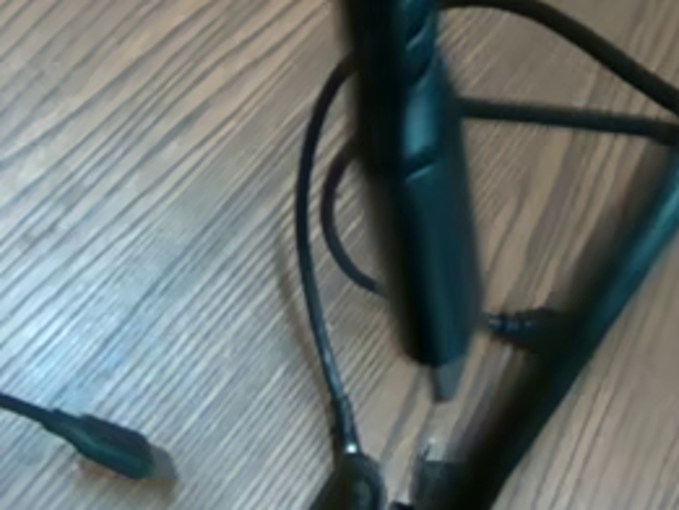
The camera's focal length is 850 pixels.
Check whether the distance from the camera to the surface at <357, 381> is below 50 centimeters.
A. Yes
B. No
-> A
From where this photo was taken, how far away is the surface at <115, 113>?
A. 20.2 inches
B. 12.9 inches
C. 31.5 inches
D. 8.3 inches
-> B
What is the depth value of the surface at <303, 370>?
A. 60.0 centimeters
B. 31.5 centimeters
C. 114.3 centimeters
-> B
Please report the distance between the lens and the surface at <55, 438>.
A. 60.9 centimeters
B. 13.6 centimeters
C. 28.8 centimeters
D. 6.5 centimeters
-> C
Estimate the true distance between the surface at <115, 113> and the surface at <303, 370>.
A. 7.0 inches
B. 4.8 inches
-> B
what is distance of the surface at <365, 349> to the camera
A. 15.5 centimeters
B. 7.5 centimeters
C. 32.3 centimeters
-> C
